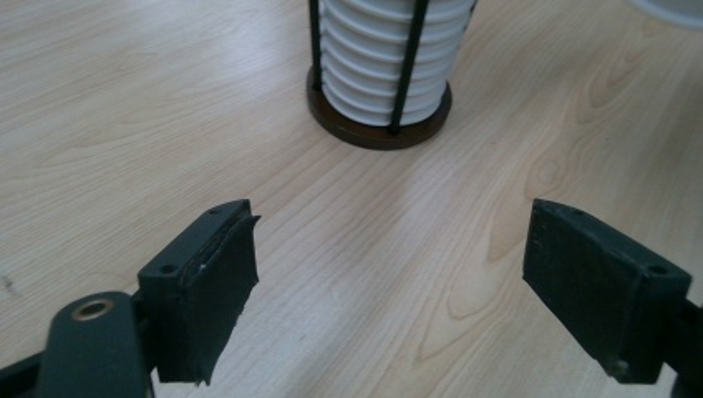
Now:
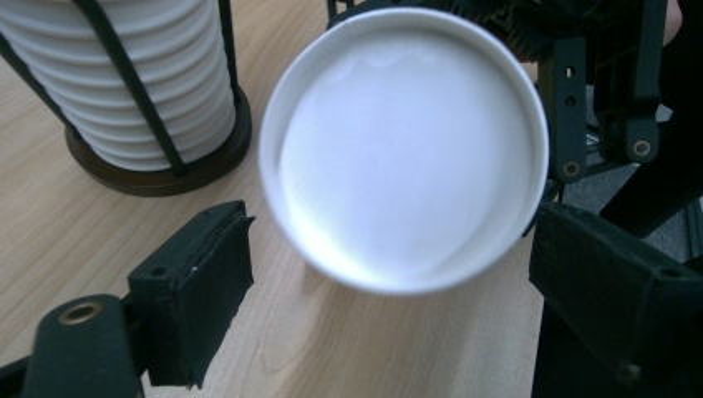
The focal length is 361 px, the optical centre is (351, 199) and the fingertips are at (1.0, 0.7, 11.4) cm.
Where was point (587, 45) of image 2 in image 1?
out of view
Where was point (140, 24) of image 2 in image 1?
out of view
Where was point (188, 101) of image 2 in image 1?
[433, 67]
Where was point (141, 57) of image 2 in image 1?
[433, 19]
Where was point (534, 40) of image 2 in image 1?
out of view
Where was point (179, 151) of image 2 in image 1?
[403, 112]
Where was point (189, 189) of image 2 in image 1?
[394, 148]
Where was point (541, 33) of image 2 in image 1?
out of view
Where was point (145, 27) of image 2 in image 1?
out of view
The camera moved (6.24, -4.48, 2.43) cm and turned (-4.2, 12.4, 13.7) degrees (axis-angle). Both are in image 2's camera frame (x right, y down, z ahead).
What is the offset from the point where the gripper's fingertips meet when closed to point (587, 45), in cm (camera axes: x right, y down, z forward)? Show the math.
In image 1: out of view, so can't triangulate
Depth: about 12.9 cm
Right of the camera = (x - centre x) * depth / focal length = (587 - 351) * 12.9 / 361 = 8.4 cm
Down from the camera = (y - centre y) * depth / focal length = (45 - 199) * 12.9 / 361 = -5.5 cm
From the fingertips = (right, down, depth) - fingertips = (8.4, -5.5, 12.9) - (1.0, 0.7, 11.4) = (7.4, -6.2, 1.5) cm
Is that point where the fingertips would close? no
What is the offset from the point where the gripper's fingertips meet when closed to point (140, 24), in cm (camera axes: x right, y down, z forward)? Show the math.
In image 1: out of view, so can't triangulate
Depth: about 13.6 cm
Right of the camera: about -8.1 cm
Down from the camera: about -6.7 cm
From the fingertips = (right, down, depth) - fingertips = (-8.1, -6.7, 13.6) - (1.0, 0.7, 11.4) = (-9.1, -7.4, 2.2) cm
Is that point where the fingertips would close? no
